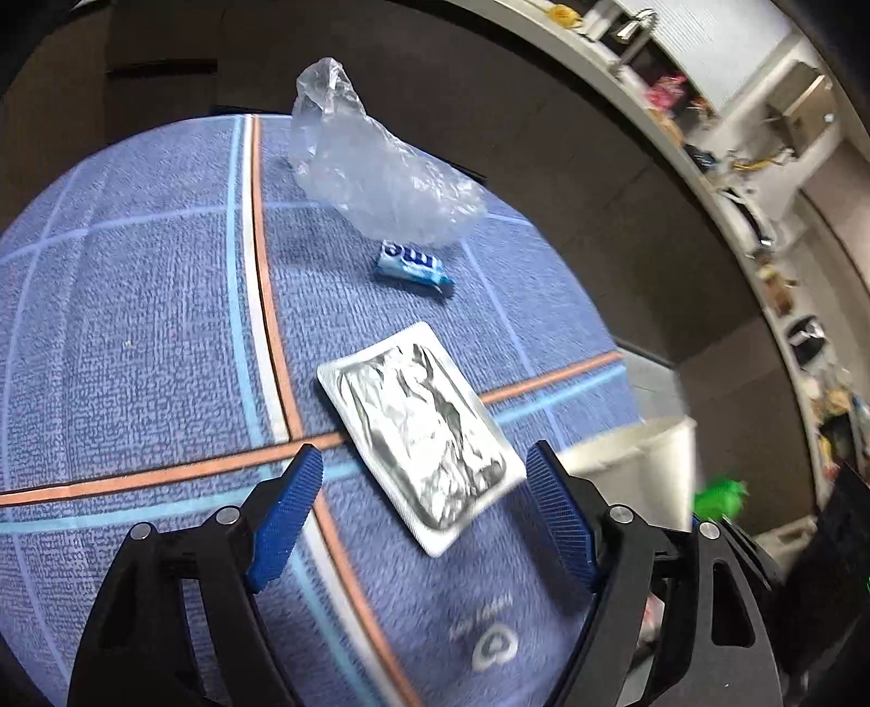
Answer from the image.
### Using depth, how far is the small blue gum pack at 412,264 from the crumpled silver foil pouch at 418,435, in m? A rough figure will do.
roughly 0.10 metres

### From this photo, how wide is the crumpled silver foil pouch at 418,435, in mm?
roughly 98 millimetres

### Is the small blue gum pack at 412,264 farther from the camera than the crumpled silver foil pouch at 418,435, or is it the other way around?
the small blue gum pack

